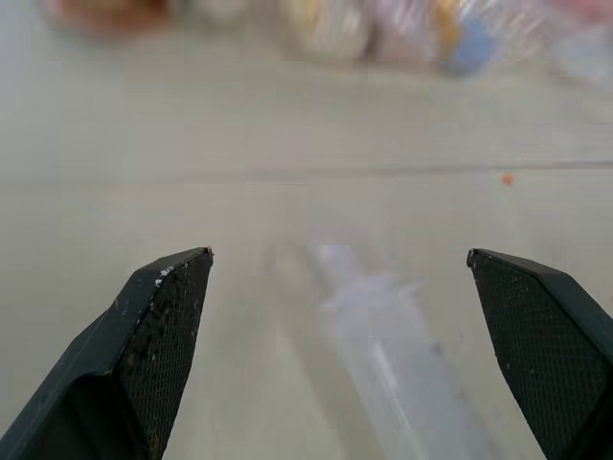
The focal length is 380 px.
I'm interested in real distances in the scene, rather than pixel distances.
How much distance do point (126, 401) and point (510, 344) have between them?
0.076m

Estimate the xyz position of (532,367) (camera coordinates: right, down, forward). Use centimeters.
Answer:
(4.4, 2.7, 7.3)

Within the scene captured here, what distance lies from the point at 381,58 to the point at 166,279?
277 millimetres

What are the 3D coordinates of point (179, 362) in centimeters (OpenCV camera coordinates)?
(-2.6, 2.7, 7.6)

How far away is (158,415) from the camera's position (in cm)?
6.7

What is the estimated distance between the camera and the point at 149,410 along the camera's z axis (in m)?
0.064

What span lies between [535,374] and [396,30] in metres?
0.268

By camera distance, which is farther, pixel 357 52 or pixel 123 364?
pixel 357 52

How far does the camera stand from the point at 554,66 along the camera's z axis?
31.4 centimetres

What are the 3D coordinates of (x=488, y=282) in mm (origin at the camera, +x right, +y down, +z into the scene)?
(45, 13, 94)

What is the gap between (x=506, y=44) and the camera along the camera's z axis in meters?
0.309

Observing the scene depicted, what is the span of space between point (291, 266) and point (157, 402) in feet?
0.367

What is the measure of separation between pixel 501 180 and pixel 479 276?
0.583 feet

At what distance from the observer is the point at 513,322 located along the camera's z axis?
8.1 cm

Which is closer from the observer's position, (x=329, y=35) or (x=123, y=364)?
(x=123, y=364)

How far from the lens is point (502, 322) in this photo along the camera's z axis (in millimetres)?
85

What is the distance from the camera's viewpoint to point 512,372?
81mm

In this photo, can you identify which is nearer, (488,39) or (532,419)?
(532,419)

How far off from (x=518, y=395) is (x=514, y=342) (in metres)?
0.011

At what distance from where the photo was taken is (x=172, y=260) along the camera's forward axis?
0.081 meters

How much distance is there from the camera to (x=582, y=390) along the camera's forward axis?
6.0 cm
